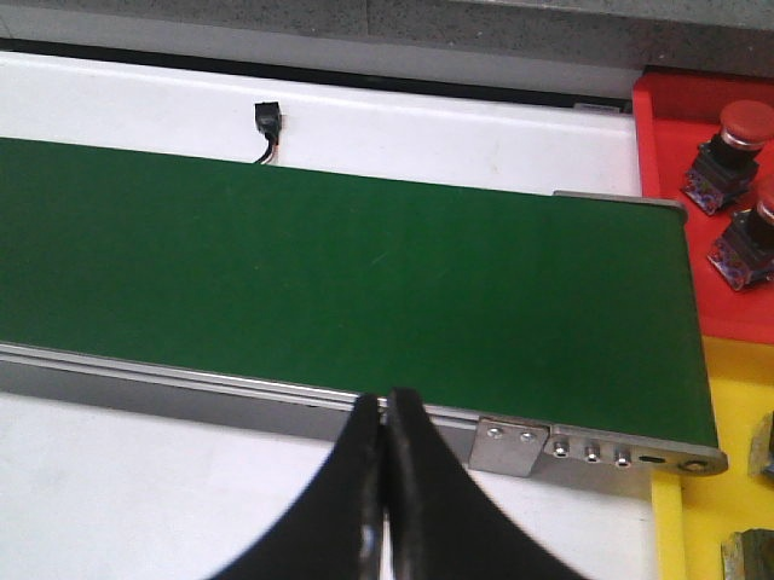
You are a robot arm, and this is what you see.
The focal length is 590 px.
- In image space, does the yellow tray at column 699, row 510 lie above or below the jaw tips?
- below
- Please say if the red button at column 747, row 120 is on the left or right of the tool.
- right
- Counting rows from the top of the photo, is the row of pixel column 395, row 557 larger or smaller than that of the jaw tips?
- larger
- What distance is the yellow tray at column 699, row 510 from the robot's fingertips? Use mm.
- 278 mm
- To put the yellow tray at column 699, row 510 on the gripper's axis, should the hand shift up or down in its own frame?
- down
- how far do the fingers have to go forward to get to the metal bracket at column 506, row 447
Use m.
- 0.154 m
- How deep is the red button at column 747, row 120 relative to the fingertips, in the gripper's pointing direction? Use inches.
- 12.1 in
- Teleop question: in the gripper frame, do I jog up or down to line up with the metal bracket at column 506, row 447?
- down
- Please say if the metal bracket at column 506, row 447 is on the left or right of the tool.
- right
